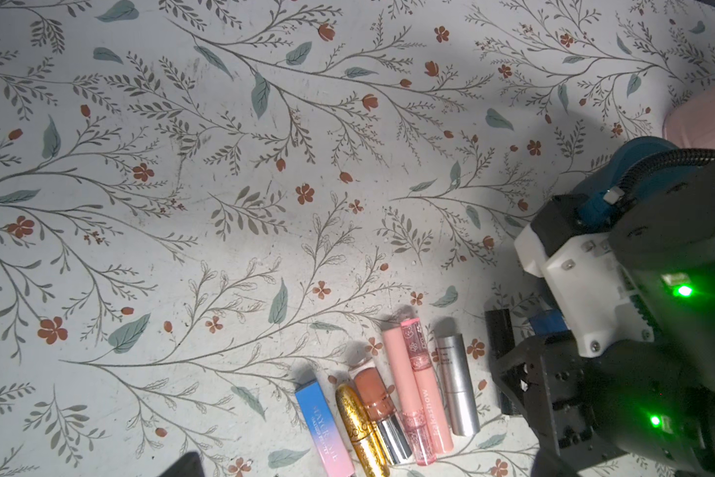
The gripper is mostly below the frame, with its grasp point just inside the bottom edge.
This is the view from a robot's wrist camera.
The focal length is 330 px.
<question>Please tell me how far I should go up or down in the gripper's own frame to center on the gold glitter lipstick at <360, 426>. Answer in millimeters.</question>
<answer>down by 118 mm</answer>
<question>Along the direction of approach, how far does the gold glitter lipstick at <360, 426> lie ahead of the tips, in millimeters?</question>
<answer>115 mm</answer>
